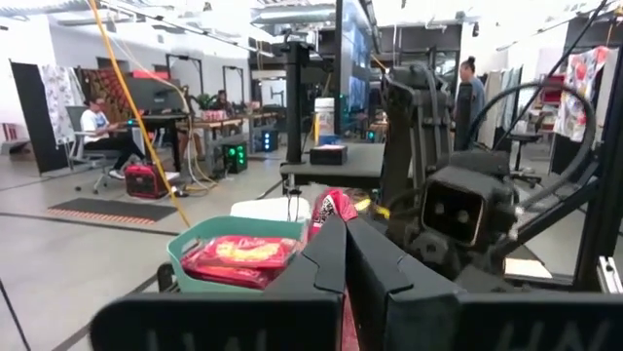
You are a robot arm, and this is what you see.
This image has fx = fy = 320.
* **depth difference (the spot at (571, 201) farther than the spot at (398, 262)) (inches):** 17
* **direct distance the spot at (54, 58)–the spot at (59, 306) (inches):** 198
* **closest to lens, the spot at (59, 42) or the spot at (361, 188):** spot at (361, 188)
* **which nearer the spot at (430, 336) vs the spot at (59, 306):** spot at (430, 336)
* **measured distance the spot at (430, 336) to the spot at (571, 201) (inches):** 24
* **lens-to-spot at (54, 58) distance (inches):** 201
